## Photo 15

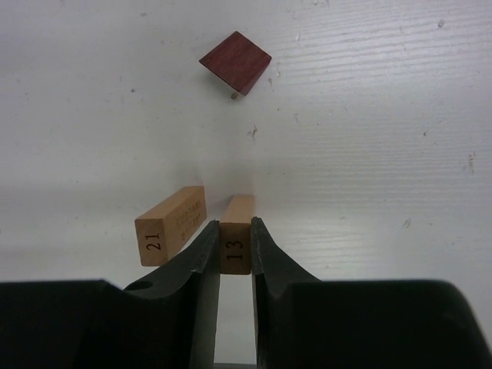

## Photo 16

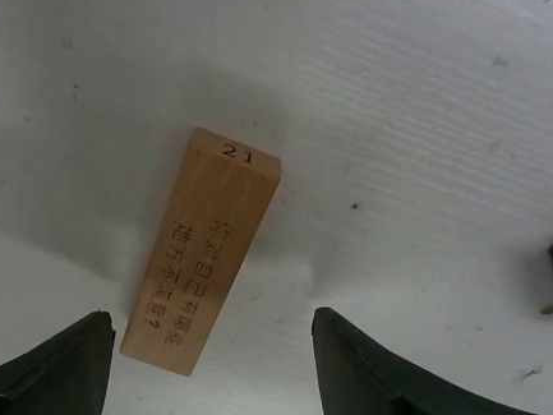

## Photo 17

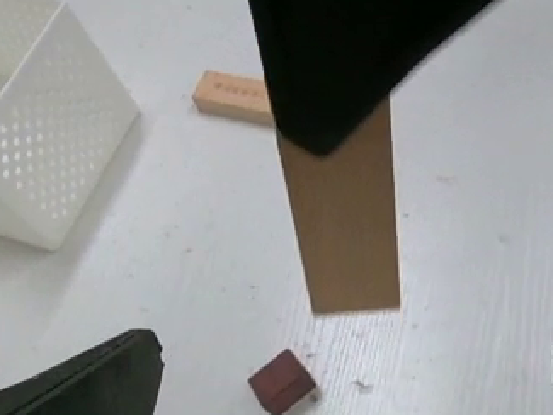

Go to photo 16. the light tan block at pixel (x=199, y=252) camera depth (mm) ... 139
